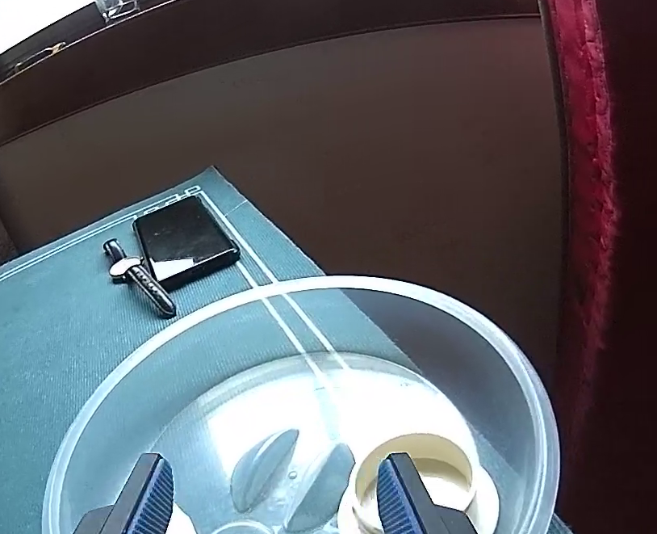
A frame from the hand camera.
distance between the bowl located at (534, 397) and the spot at pixel (626, 511) = 51.6 cm
the spot at pixel (188, 349) to the spot at pixel (320, 379) dist = 7.9 cm
the bowl located at (534, 397) depth = 18.8 cm
farther from camera (the spot at pixel (273, 473) vs the spot at pixel (403, 30)) = the spot at pixel (403, 30)
the spot at pixel (626, 511) depth = 51.1 cm
the spot at pixel (320, 379) distance from viewpoint = 26.8 cm
